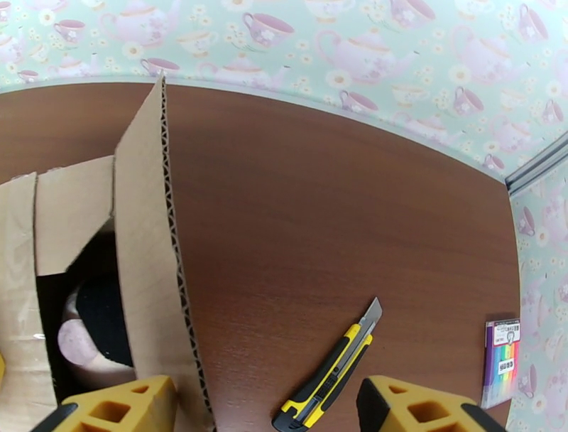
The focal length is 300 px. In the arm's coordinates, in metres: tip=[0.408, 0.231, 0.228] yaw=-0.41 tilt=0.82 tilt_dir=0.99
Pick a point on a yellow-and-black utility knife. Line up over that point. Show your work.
Yellow-and-black utility knife: pixel (334, 370)
Where the gripper would land: (238, 353)
Gap right in the image ≈ 0.097 m
Gap up in the image ≈ -0.020 m
Image right, in the arm's axes = (cos(yaw), sin(yaw)) = (cos(-0.41), sin(-0.41)) = (0.917, -0.399)
Image up, in the arm's axes = (-sin(yaw), cos(yaw)) = (0.399, 0.917)
Move = gap right × image right + gap up × image up = 0.097 × (0.917, -0.399) + (-0.020) × (0.399, 0.917) = (0.081, -0.057) m
New position = tip + move = (0.408, 0.231) + (0.081, -0.057) = (0.489, 0.174) m
Length of the move = √(0.081² + (-0.057)²) = 0.099 m
Lined up to begin with (within 0.02 m)? 0.099 ≥ 0.02, so no
